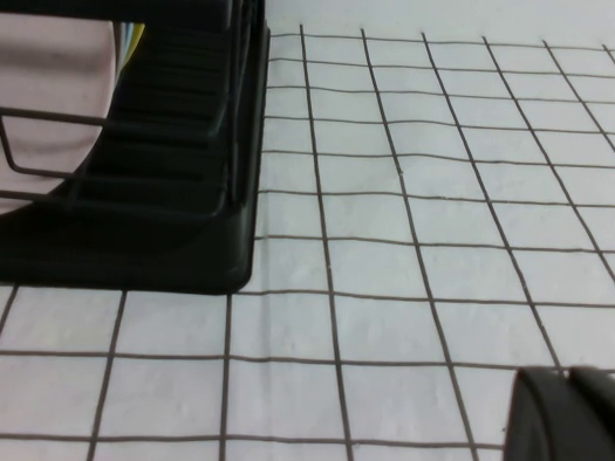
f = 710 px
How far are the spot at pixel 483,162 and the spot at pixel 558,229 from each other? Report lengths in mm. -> I'd say 71 millimetres.
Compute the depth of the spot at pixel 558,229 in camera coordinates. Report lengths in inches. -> It's roughly 16.9 inches from the lens.
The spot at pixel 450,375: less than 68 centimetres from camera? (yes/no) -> yes
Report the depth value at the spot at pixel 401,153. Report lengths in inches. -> 18.5 inches.
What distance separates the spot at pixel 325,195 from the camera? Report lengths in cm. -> 42.7 centimetres, roughly.
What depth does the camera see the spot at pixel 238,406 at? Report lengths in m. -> Estimated at 0.313 metres.
